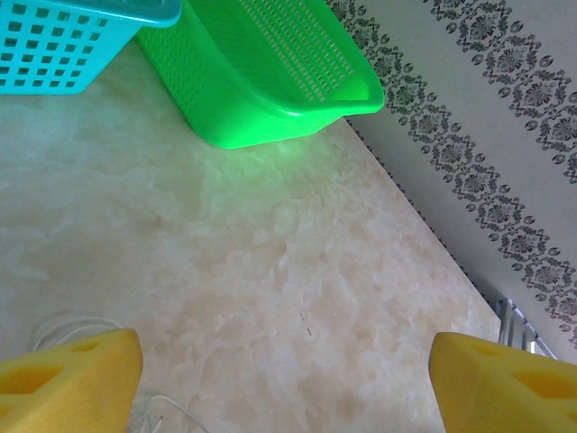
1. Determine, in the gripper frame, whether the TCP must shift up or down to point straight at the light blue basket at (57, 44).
Up.
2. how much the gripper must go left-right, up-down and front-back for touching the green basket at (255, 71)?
1.5 inches left, 1.7 inches up and 16.7 inches forward.
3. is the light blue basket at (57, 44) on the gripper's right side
Nope.
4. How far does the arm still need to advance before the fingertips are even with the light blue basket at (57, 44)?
6.7 inches.
